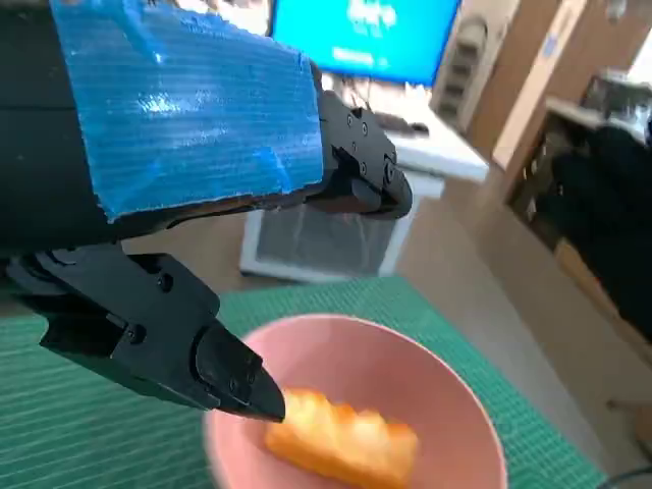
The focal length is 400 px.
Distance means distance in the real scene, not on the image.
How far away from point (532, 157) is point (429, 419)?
305.9 cm

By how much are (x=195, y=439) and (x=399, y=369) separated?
0.176m

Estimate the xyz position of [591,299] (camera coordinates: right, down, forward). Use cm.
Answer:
(137.4, 26.8, 204.1)

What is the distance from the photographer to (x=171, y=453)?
0.304 m

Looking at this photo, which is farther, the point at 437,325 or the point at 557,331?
the point at 557,331

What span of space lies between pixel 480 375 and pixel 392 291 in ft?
0.539

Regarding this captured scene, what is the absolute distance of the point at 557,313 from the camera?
190.0cm

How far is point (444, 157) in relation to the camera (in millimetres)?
1125

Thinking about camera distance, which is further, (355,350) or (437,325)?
(437,325)

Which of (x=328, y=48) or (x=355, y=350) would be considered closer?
(x=355, y=350)

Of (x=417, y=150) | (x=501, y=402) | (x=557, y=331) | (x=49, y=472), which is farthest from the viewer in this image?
(x=557, y=331)

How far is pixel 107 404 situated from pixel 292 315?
0.705ft

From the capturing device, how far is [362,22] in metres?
1.142

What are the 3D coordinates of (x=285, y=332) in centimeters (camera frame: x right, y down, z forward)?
(-3.0, 6.6, 31.1)

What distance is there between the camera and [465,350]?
49.8 centimetres

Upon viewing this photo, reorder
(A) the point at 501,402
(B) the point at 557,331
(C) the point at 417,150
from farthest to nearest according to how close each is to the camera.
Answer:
1. (B) the point at 557,331
2. (C) the point at 417,150
3. (A) the point at 501,402

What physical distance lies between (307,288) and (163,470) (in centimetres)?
28.1

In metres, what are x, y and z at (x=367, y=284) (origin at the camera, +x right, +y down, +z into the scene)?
(0.061, 0.054, 0.576)

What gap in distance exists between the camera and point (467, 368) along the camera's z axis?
470 mm

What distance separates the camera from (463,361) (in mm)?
479

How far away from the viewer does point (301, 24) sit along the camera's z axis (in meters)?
1.119

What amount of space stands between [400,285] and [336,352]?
0.274 meters

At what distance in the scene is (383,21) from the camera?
115.0 centimetres
